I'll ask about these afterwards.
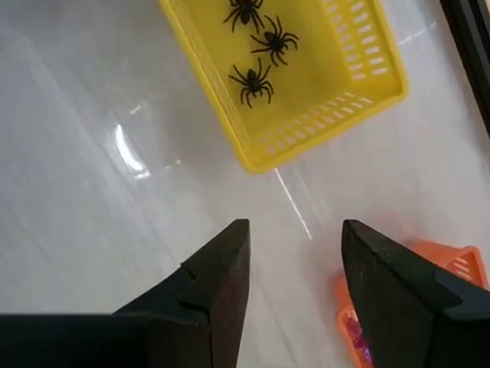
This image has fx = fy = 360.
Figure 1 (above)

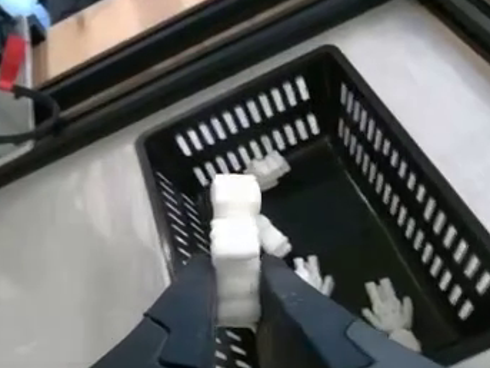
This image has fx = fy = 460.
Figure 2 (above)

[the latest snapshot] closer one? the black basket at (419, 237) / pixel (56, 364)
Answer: The black basket at (419, 237)
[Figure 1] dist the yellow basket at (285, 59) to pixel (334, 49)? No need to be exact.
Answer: Approximately 4 cm
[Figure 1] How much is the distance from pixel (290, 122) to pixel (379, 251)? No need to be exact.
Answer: Approximately 19 cm
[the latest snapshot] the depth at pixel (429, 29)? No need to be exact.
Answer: Approximately 31 cm
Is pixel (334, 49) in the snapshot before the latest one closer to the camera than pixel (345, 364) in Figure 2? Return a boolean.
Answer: False
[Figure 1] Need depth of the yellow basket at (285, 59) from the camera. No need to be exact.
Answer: Approximately 25 cm
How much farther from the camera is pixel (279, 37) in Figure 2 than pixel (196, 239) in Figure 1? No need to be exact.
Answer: 4 cm
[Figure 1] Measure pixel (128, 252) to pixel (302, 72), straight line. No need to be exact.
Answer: Approximately 18 cm
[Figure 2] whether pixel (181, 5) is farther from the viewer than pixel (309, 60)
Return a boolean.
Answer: True
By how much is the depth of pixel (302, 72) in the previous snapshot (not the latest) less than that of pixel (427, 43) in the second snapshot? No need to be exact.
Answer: 4 cm
